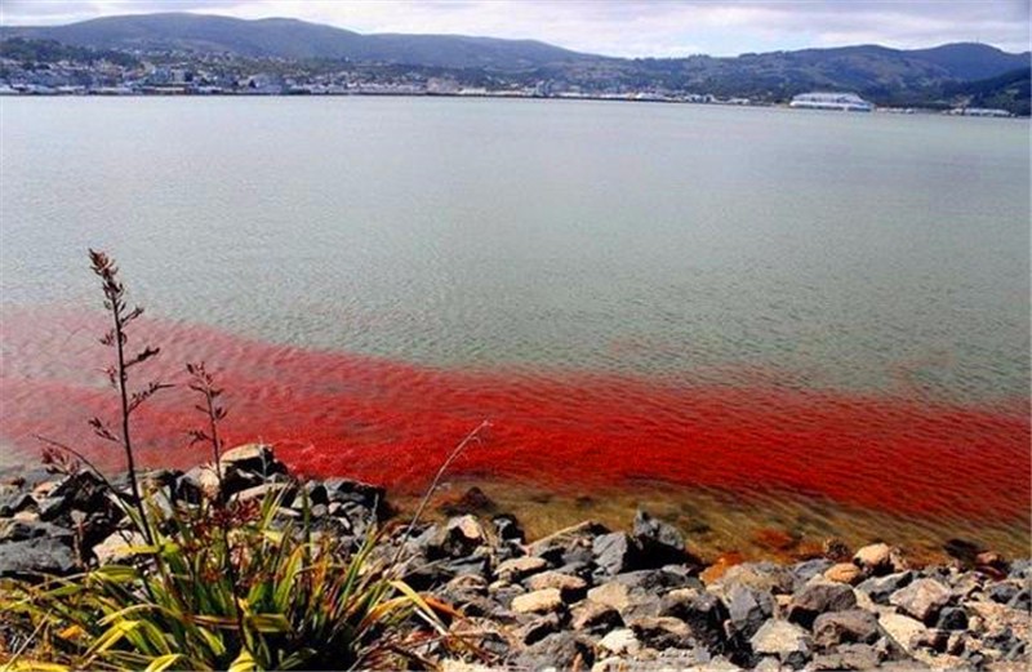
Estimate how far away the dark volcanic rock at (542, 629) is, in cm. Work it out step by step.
Endpoints: (518, 639), (559, 616)
Actual size ≈ 38.8 cm
Apparent size = √((559 - 518)² + (639 - 616)²) = 47 px
Focal length ≈ 940 px
Depth = focal length × actual size / apparent size = 940 × 38.8 / 47 = 776.0 cm
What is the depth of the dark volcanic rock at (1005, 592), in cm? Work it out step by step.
Endpoints: (987, 589), (1022, 589)
Actual size ≈ 38.0 cm
Apparent size = 1022 - 987 = 35 px
Depth = focal length × actual size / apparent size = 940 × 38.0 / 35 = 1020.6 cm
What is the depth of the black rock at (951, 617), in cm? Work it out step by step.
Endpoints: (936, 620), (968, 620)
Actual size ≈ 30.8 cm
Apparent size = 968 - 936 = 32 px
Depth = focal length × actual size / apparent size = 940 × 30.8 / 32 = 904.8 cm
